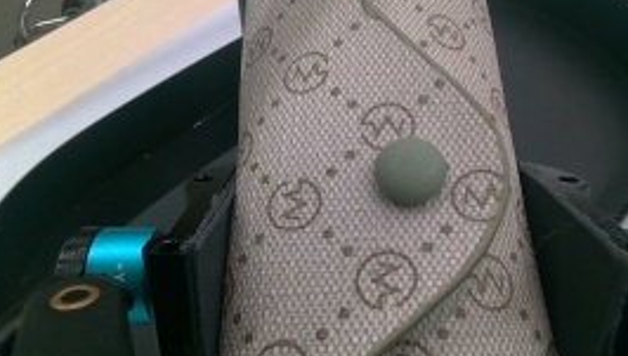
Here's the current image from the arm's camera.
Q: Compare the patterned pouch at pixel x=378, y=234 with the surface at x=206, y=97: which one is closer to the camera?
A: The patterned pouch at pixel x=378, y=234, by the look of it.
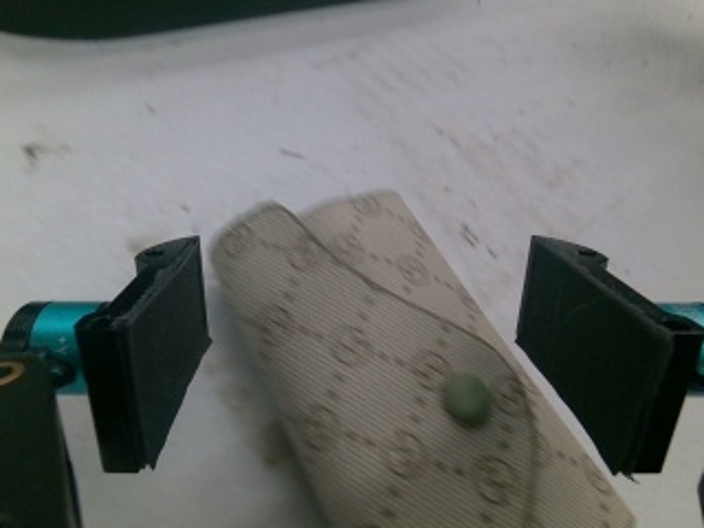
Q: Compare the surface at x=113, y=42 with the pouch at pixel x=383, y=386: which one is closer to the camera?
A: The pouch at pixel x=383, y=386, by the look of it.
